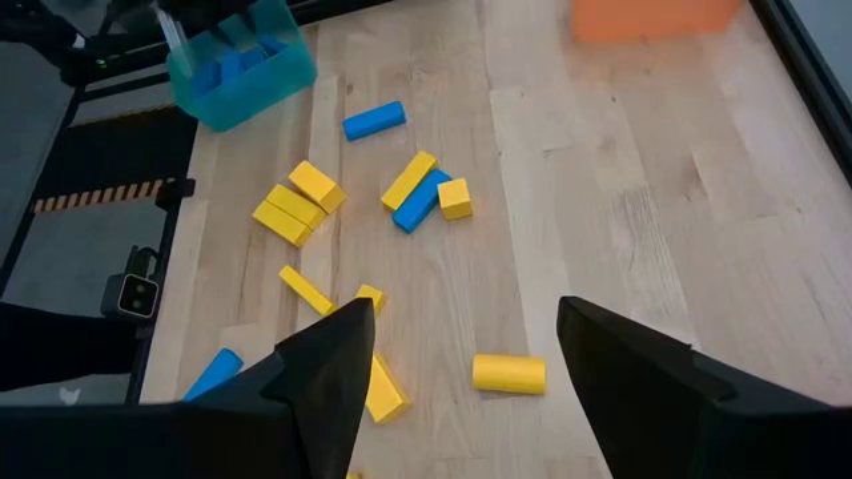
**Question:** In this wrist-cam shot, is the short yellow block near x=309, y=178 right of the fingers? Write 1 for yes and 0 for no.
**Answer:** 0

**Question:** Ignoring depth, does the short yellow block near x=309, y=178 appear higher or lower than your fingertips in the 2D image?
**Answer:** The short yellow block near x=309, y=178 is higher in the 2D image.

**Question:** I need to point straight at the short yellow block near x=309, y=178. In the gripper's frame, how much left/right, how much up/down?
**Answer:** You'd move 5.8 inches to the left and 2.0 inches down.

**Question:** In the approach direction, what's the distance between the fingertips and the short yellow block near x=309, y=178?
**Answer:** Roughly 15.4 inches ahead of the tips.

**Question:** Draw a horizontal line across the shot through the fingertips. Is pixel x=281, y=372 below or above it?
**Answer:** Pixel x=281, y=372 appears below the fingertips in the shot.

